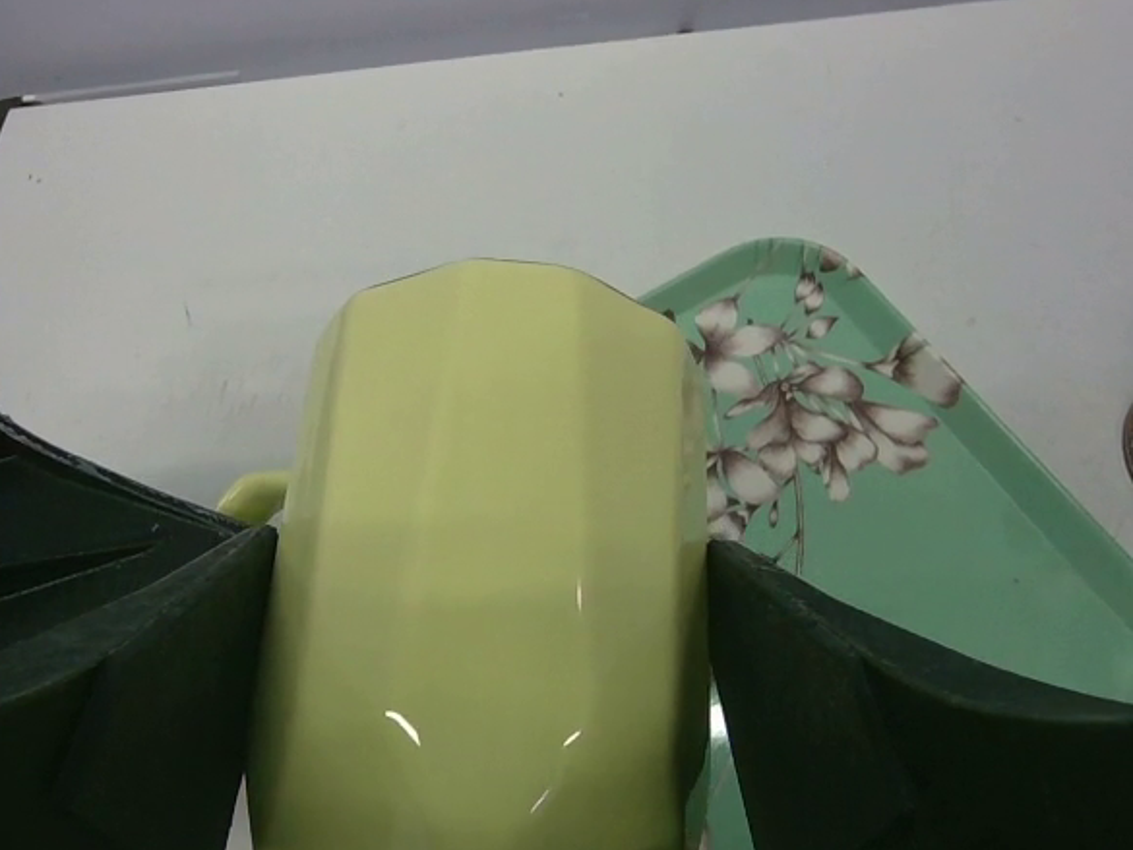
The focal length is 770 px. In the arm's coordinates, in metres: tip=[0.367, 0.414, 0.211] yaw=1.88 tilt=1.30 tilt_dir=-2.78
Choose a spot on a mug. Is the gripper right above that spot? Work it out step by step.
Mug: at (481, 734)
Going straight down, the gripper lands at: (494, 556)
Gap right in the picture: about 0.006 m
Gap up in the picture: about -0.037 m
Picture right, in the arm's axes = (cos(yaw), sin(yaw)) = (cos(1.88), sin(1.88)) = (-0.304, 0.953)
Picture up, in the arm's axes = (-sin(yaw), cos(yaw)) = (-0.953, -0.304)
Move = gap right * picture right + gap up * picture up = 0.006 * (-0.304, 0.953) + (-0.037) * (-0.953, -0.304) = (0.033, 0.017) m
New position = tip + move = (0.367, 0.414) + (0.033, 0.017) = (0.400, 0.431) m
Distance to move = sqrt(0.033^2 + 0.017^2) = 0.037 m
Lined up (within 0.02 m)? 0.037 >= 0.02, so no
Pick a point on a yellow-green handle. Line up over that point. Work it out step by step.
Yellow-green handle: at (252, 500)
Going straight down, the gripper lands at: (494, 556)
Gap right in the picture: about -0.064 m
Gap up in the picture: about 0.023 m
Picture right, in the arm's axes = (cos(yaw), sin(yaw)) = (cos(1.88), sin(1.88)) = (-0.304, 0.953)
Picture up, in the arm's axes = (-sin(yaw), cos(yaw)) = (-0.953, -0.304)
Move = gap right * picture right + gap up * picture up = -0.064 * (-0.304, 0.953) + 0.023 * (-0.953, -0.304) = (-0.002, -0.068) m
New position = tip + move = (0.367, 0.414) + (-0.002, -0.068) = (0.365, 0.346) m
Distance to move = sqrt((-0.002)^2 + (-0.068)^2) = 0.068 m
Lined up to begin with (within 0.02 m)? 0.068 >= 0.02, so no
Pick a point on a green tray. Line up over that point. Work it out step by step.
Green tray: at (864, 471)
Going straight down, the gripper lands at: (494, 556)
Gap right in the picture: about 0.126 m
Gap up in the picture: about 0.091 m
Picture right, in the arm's axes = (cos(yaw), sin(yaw)) = (cos(1.88), sin(1.88)) = (-0.304, 0.953)
Picture up, in the arm's axes = (-sin(yaw), cos(yaw)) = (-0.953, -0.304)
Move = gap right * picture right + gap up * picture up = 0.126 * (-0.304, 0.953) + 0.091 * (-0.953, -0.304) = (-0.125, 0.092) m
New position = tip + move = (0.367, 0.414) + (-0.125, 0.092) = (0.242, 0.506) m
Distance to move = sqrt((-0.125)^2 + 0.092^2) = 0.155 m
Lined up to begin with (within 0.02 m)? 0.155 >= 0.02, so no
